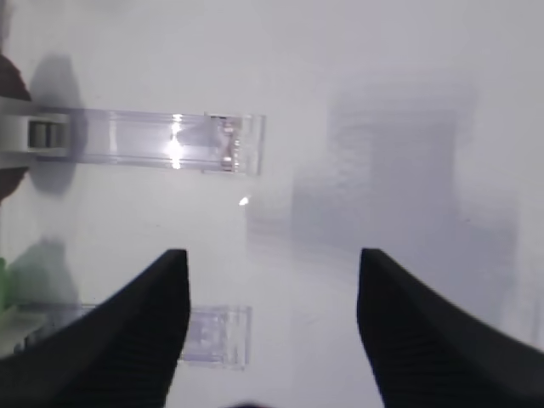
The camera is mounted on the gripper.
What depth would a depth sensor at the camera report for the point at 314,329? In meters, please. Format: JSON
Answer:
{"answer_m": 0.271}
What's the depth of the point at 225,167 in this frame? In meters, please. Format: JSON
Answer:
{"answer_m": 0.262}
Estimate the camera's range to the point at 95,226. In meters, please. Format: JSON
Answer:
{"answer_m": 0.267}
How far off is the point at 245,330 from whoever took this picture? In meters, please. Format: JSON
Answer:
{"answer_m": 0.271}
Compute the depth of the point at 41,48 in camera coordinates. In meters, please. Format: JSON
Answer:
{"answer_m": 0.258}
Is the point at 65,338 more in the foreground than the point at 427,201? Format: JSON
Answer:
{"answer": true}
